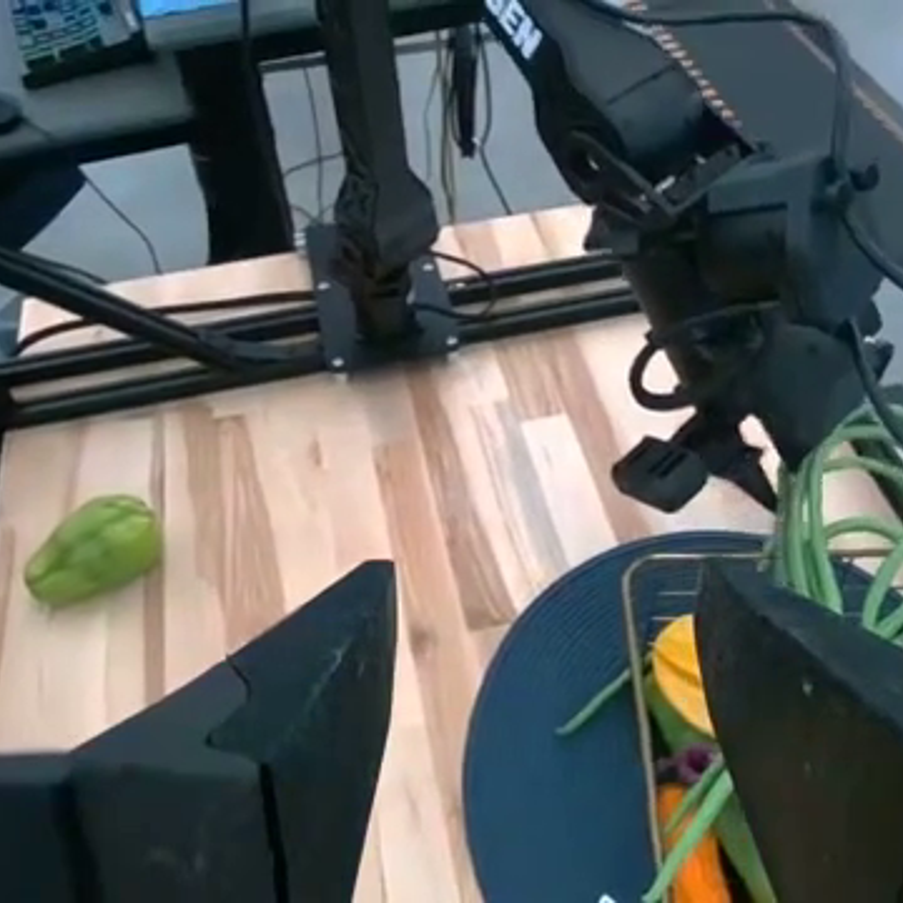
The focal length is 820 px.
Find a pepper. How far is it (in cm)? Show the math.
Pixel: (91, 548)
Endpoints: (26, 583), (156, 518)
Apparent span = sqrt((156 - 26)^2 + (583 - 518)^2) = 145 px
True span ≈ 10.4 cm
Distance from the camera = focal length * true span / apparent span = 820 * 10.4 / 145 = 58.8 cm
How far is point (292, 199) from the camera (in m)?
1.20
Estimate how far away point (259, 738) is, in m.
0.06
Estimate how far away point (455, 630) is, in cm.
60.6
